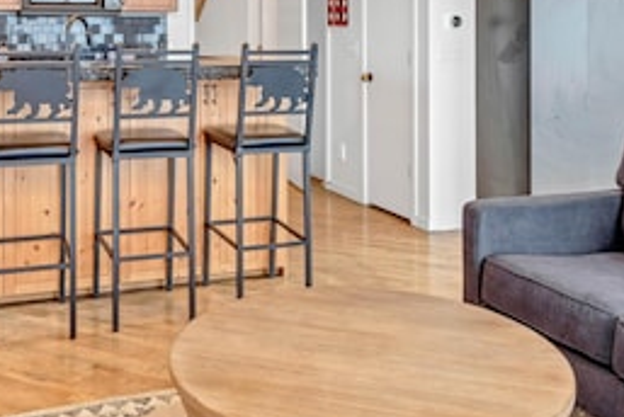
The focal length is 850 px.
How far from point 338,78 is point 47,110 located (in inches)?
136

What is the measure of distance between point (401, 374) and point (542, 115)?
3.68 m

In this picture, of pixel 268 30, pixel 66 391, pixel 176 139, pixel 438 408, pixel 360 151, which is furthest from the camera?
pixel 268 30

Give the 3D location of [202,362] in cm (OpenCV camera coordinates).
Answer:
(-25, 34, 191)

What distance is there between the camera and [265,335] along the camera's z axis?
2083 mm

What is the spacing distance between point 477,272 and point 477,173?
2670mm

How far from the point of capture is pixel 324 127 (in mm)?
6977

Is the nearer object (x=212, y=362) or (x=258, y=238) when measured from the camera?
(x=212, y=362)

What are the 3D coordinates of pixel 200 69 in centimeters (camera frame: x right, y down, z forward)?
(-49, -60, 358)

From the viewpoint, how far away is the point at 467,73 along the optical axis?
5533 millimetres

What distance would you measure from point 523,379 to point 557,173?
3648 mm

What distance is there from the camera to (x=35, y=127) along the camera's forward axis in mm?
3673

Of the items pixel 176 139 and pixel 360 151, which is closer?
pixel 176 139

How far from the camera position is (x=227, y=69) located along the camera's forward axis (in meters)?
3.73

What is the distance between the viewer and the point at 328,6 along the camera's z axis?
6.49 metres

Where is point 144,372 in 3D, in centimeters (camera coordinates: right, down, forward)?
(-61, 58, 306)

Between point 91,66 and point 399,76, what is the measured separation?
2.76 meters

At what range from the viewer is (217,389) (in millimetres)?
1772

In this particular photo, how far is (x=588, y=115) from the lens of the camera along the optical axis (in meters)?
5.38

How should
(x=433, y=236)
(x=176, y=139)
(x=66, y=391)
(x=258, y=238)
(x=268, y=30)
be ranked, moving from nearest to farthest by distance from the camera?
(x=66, y=391), (x=176, y=139), (x=258, y=238), (x=433, y=236), (x=268, y=30)

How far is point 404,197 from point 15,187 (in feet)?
9.59

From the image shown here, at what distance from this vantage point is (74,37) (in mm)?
6299

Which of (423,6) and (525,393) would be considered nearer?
(525,393)
